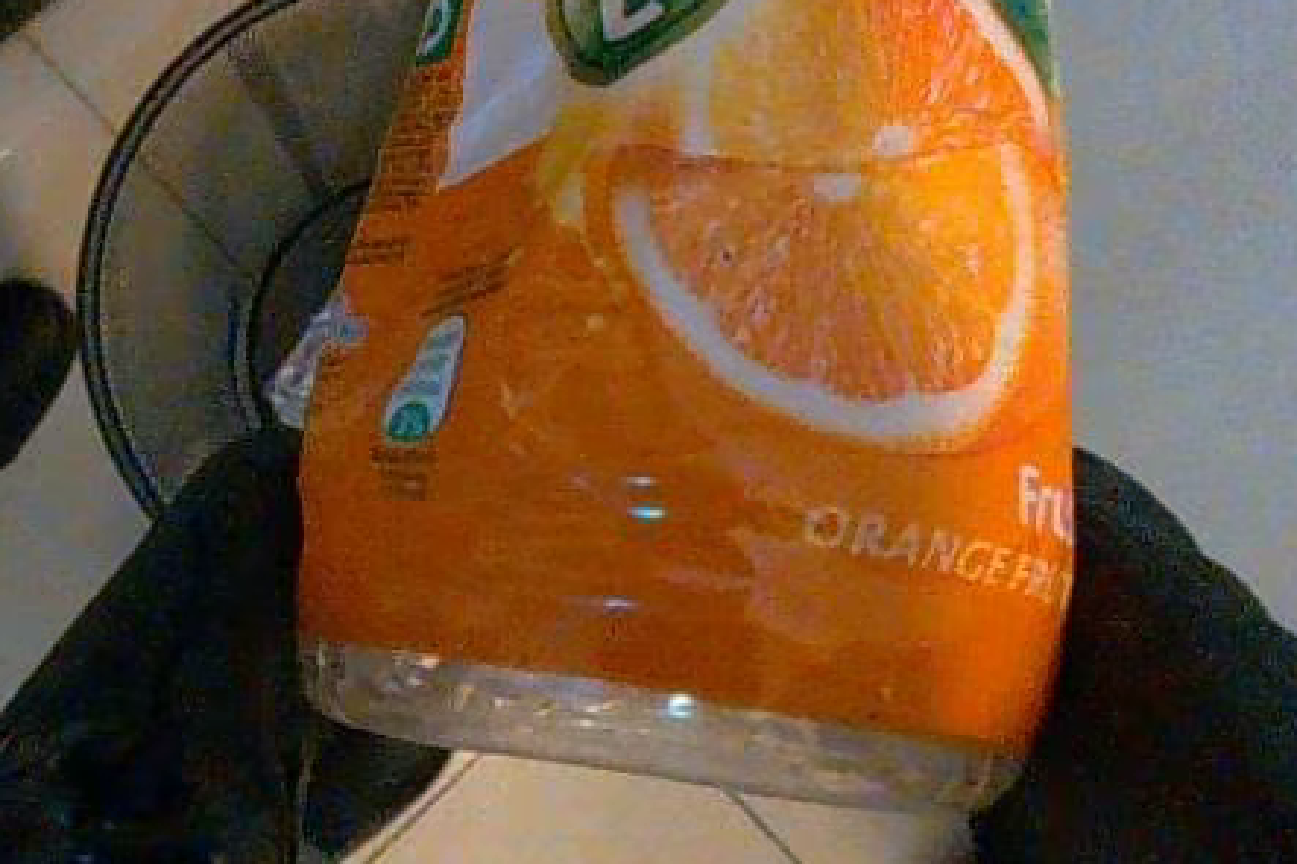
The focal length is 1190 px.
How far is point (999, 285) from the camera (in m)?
0.075
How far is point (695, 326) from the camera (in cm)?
7.1
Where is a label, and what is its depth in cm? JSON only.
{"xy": [736, 262], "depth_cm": 7.2}
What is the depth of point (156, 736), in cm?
6.5
